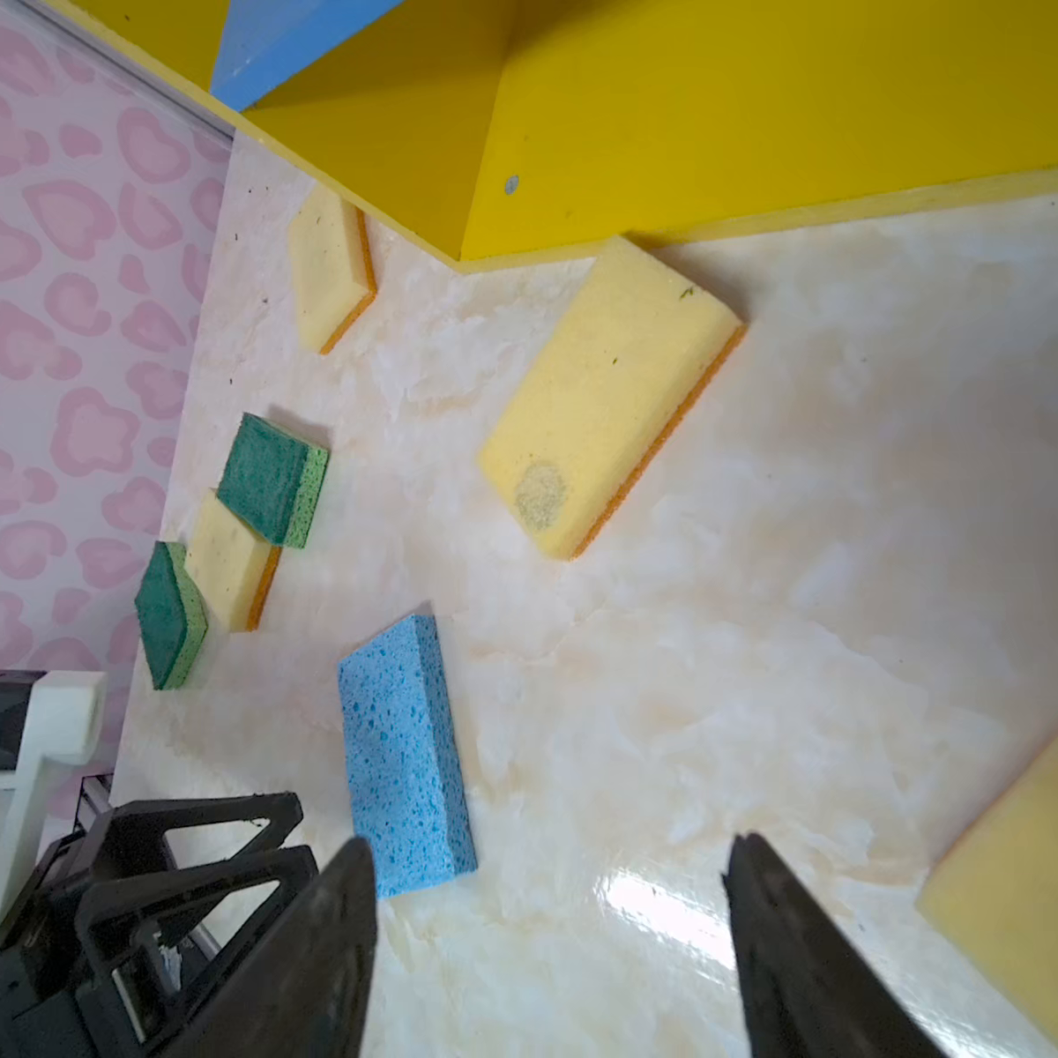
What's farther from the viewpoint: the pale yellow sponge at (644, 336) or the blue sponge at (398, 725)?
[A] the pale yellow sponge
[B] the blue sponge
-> B
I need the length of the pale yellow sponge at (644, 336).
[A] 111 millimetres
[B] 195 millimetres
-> A
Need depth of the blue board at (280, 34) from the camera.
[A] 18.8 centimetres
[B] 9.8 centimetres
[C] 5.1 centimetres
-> A
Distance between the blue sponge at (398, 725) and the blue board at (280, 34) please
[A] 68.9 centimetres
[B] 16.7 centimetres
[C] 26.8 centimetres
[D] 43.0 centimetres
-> C
